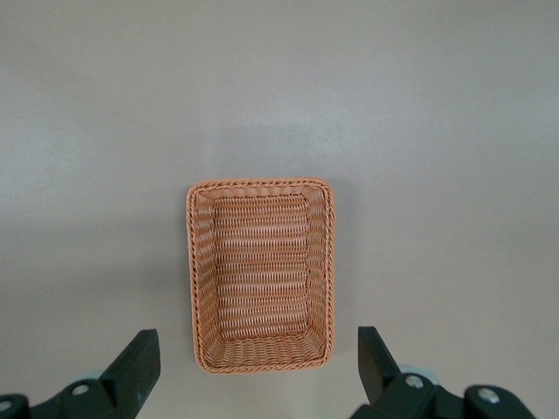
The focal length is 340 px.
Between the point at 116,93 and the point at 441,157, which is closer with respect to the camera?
the point at 116,93

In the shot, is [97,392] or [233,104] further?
[233,104]

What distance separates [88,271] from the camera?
60.8cm

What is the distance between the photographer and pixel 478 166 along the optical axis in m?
0.62

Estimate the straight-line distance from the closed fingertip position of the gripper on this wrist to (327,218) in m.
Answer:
0.41

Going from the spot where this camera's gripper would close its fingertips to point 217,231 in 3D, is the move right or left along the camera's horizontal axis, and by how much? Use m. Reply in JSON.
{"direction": "left", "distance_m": 0.104}

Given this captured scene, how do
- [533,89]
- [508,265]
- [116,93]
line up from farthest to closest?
[508,265] > [533,89] > [116,93]

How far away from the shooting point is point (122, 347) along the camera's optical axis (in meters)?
0.63

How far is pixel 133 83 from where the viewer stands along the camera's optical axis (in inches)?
22.44

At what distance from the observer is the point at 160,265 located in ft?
2.01

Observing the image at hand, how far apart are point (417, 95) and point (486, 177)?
0.20m

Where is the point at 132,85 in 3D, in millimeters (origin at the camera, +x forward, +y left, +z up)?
(570, 254, 212)

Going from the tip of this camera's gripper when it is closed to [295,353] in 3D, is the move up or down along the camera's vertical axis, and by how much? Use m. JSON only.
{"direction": "down", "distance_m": 0.200}

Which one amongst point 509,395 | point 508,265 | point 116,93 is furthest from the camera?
point 508,265

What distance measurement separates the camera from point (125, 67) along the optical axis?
566mm

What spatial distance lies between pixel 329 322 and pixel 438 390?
51.2cm

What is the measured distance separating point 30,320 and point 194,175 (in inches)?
15.95

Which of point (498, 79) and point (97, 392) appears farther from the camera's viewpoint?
point (498, 79)

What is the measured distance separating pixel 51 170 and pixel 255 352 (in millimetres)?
485

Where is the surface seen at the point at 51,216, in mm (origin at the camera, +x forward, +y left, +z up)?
(594, 408, -11)

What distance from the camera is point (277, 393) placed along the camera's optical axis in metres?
0.66

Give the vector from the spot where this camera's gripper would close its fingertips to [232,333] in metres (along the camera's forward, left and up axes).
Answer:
(0.474, 0.082, -0.172)

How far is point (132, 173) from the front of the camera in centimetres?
59.0

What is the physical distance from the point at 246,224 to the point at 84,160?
0.30m

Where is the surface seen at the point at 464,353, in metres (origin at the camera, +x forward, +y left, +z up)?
(0.674, -0.367, -0.288)

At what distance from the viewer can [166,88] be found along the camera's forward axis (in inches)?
22.61
